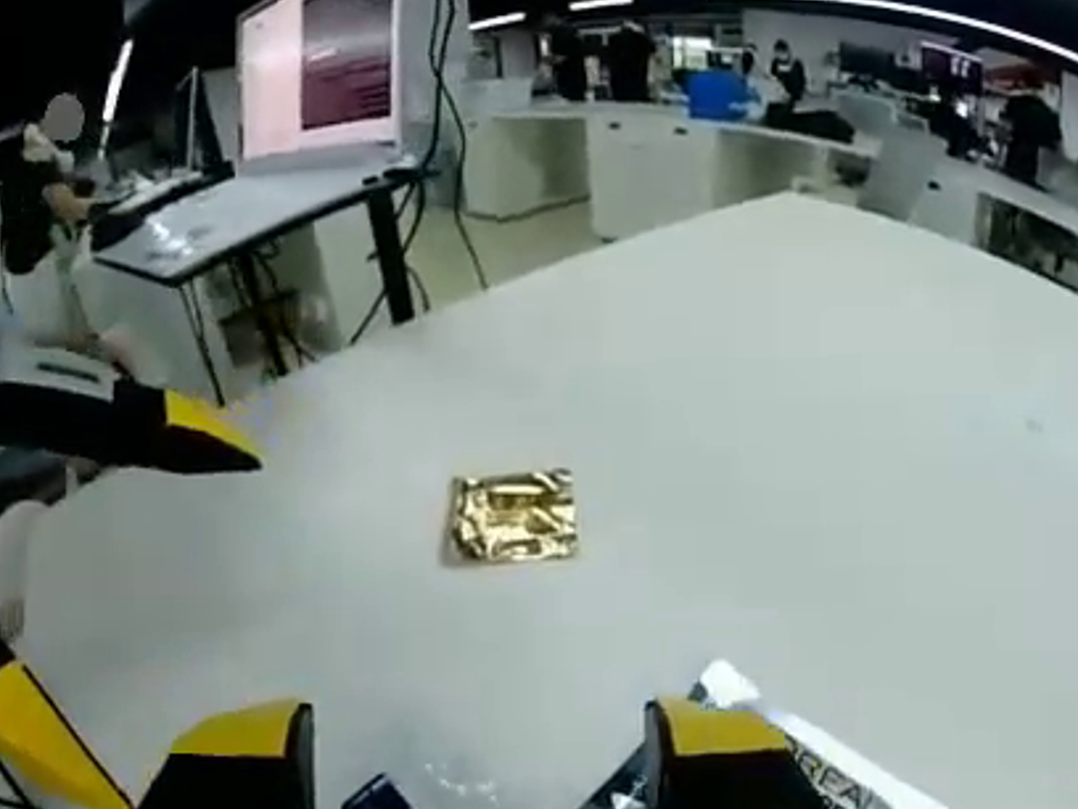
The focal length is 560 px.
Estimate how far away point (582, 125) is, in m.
3.18
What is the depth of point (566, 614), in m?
0.23
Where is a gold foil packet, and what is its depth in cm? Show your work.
Position in the image: (508, 516)
Opposite edges: (451, 524), (575, 512)
Apparent span = √((575 - 451)² + (524 - 512)²) = 125 px
Physical span ≈ 6.2 cm
Distance = focal length × physical span / apparent span = 560 × 6.2 / 125 = 27.8 cm
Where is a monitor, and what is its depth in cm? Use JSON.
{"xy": [321, 46], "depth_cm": 46.5}
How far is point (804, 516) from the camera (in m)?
0.25
